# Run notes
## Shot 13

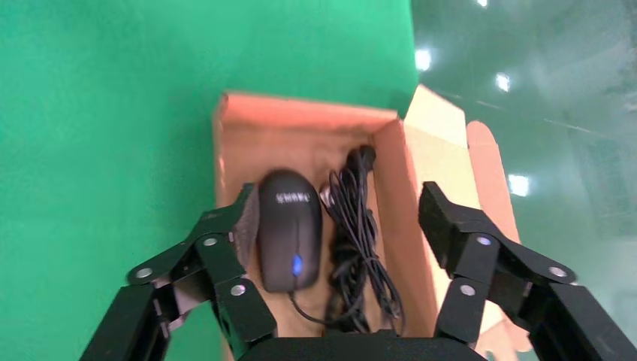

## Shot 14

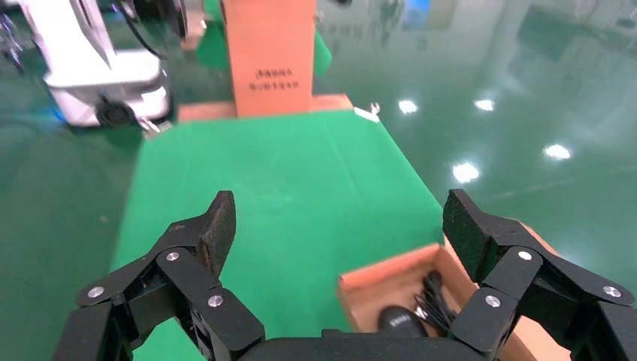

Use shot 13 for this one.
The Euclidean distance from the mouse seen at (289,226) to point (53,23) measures 25 cm.
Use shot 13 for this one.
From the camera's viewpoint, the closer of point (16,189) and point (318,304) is point (16,189).
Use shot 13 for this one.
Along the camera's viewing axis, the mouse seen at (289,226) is 28 cm out.
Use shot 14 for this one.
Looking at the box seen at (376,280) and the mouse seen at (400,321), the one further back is the box.
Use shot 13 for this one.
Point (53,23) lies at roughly 26 cm from the camera.
